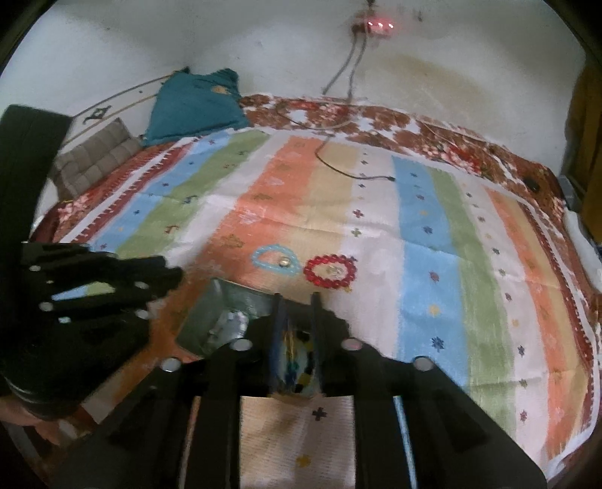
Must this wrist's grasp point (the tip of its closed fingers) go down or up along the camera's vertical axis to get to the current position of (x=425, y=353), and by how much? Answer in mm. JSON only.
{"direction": "down", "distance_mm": 101}

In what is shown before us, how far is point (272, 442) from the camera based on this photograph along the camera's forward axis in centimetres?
16.9

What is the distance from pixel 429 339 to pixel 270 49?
1196 mm

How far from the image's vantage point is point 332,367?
71 mm

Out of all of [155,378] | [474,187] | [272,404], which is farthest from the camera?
[474,187]

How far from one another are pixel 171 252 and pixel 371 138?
2.304ft

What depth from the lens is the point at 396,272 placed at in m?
0.33

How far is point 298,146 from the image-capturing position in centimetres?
62.4

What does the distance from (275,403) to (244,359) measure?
187 mm

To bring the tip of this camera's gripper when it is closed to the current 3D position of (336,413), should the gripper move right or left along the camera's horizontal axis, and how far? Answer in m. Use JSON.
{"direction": "right", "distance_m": 0.037}

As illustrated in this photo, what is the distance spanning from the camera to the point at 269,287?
31.4 cm

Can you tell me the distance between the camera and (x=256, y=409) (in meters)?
0.20

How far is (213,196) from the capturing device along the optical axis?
440mm

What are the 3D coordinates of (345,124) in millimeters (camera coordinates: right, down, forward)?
(169, -451, 763)

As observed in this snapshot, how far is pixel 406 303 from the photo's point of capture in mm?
297

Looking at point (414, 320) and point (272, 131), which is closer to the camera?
point (414, 320)

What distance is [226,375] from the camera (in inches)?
2.41

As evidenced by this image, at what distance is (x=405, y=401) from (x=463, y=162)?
0.91 m

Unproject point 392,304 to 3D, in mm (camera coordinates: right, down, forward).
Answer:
(127, 81, 296)

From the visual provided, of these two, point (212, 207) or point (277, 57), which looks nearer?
point (212, 207)

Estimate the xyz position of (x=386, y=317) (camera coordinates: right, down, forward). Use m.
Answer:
(0.115, 0.094, 0.283)

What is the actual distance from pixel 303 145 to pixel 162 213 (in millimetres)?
425

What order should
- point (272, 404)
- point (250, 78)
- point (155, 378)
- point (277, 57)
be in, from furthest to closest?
1. point (250, 78)
2. point (277, 57)
3. point (272, 404)
4. point (155, 378)

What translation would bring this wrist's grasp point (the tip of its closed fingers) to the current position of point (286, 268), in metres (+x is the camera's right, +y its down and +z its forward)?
(-0.021, -0.004, 0.211)

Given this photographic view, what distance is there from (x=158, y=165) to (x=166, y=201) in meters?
0.22

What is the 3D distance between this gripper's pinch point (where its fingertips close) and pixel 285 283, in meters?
0.19

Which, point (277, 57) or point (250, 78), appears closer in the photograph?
point (277, 57)
